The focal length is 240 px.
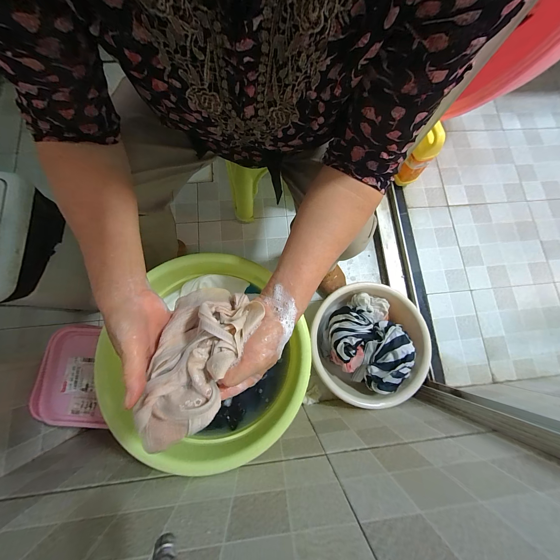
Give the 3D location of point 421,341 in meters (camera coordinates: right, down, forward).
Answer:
(0.376, 0.164, 0.632)

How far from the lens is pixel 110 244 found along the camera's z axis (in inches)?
10.86

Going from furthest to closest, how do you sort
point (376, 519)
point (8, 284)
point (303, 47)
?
1. point (8, 284)
2. point (376, 519)
3. point (303, 47)

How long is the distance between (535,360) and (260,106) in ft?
3.36

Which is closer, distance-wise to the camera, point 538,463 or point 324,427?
point 538,463

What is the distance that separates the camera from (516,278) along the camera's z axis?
2.569ft

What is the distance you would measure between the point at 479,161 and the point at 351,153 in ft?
3.11

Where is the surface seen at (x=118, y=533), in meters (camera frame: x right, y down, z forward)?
(-0.193, 0.303, 0.283)

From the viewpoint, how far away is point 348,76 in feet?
0.68

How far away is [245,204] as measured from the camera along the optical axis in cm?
72.7

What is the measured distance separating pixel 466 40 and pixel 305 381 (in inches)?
16.71

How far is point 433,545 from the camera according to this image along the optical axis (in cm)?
23.0

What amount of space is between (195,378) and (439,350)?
2.465 ft

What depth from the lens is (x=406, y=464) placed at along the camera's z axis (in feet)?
1.17

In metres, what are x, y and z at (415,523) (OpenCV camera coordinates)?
(0.147, 0.263, 0.256)

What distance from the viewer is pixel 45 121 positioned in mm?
247

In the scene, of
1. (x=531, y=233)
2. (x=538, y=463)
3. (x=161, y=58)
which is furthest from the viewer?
(x=531, y=233)

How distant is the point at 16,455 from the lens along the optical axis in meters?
0.46

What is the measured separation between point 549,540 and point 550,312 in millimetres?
827

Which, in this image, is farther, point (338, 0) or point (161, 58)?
point (161, 58)

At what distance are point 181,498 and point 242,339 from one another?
0.28 meters

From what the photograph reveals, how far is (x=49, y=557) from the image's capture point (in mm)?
258

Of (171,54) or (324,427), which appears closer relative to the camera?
(171,54)
